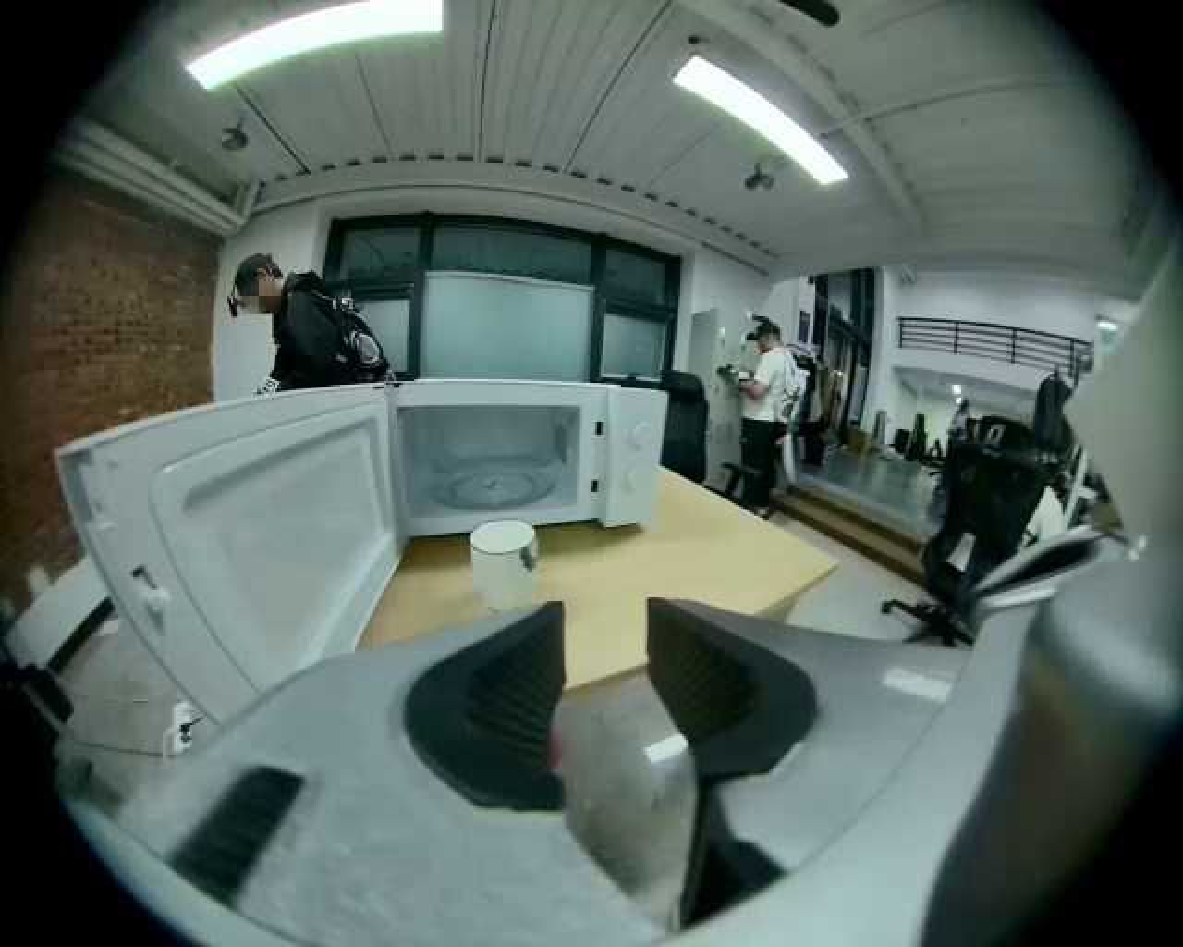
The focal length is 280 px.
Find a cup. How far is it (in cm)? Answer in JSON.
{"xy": [503, 563], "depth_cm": 28.5}
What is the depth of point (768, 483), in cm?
227.6
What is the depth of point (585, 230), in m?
2.239
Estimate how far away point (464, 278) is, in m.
2.054
